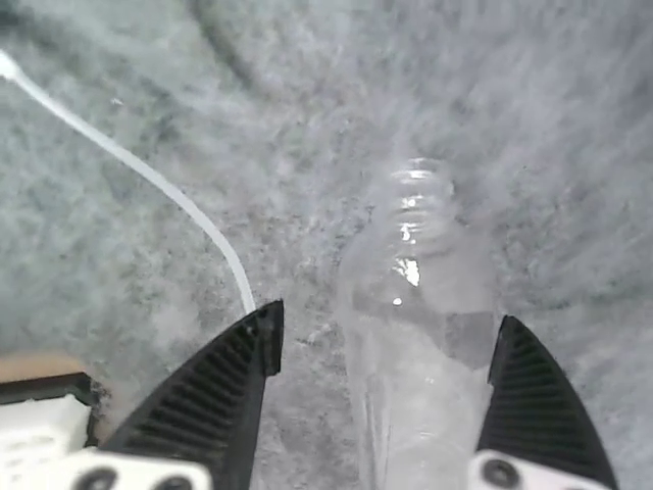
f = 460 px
Q1. How long would a straight line from the point at (235, 22) to the point at (390, 72) be? Measure in cm. Return JSON.
A1. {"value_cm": 4.4}

Q2. Estimate how far from the lens the point at (235, 22) is. Measure in cm. Return JSON.
A2. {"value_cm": 12.4}

Q3. Need to know the nearer one: the point at (266, 349) or the point at (223, 277). Return JSON.
A3. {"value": "point at (266, 349)"}

Q4. The point at (22, 40) — depth? Measure in cm. Return JSON.
A4. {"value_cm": 12.6}

Q5. Could you tell me how far apart the point at (481, 40) and the point at (223, 277) really are? Measure in cm. Return JSON.
A5. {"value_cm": 10.6}

Q6. the depth at the point at (390, 72)? Measure in cm. Return JSON.
A6. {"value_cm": 12.9}

Q7. Estimate the distance from the camera to the point at (629, 188). Measure in cm. Return JSON.
A7. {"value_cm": 14.1}

Q8. Measure how far the point at (629, 188) and the point at (266, 349) are from each other. Measure in cm. Return JSON.
A8. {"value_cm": 11.8}

